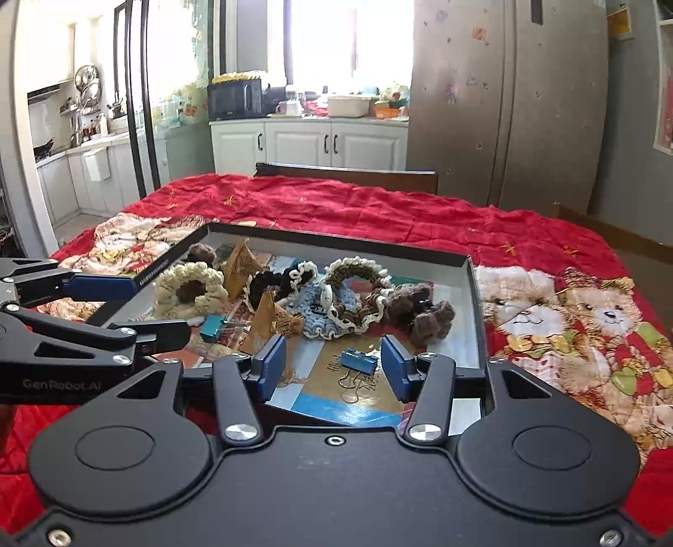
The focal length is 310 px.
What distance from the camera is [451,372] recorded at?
0.083 meters

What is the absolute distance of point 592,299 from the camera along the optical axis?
28.8cm

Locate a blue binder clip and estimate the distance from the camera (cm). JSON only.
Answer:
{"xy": [359, 362], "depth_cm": 22.6}

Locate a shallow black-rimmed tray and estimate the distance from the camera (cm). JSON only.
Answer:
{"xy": [335, 241], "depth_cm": 34.4}

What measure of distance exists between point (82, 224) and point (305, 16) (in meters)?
2.877

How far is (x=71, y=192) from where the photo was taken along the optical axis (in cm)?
255.6

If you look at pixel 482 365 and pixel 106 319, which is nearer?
pixel 482 365

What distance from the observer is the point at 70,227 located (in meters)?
2.435

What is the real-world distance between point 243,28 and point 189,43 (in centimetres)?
45.5

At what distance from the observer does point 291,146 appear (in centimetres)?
182.2

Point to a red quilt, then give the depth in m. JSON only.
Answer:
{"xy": [379, 211], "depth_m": 0.505}

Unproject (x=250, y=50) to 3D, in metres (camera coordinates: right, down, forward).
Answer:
(-0.643, -1.633, 1.920)

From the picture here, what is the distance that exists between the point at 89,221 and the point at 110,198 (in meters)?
0.481

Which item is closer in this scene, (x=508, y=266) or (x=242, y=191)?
(x=508, y=266)

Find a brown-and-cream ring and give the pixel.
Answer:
[360, 274]

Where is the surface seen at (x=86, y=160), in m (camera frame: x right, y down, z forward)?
(-2.333, -0.978, 2.118)

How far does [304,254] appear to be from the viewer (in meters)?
0.357

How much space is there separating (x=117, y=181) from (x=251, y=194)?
2.536m

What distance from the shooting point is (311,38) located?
1851 millimetres

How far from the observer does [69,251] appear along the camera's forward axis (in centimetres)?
38.2

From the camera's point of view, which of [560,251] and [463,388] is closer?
[463,388]
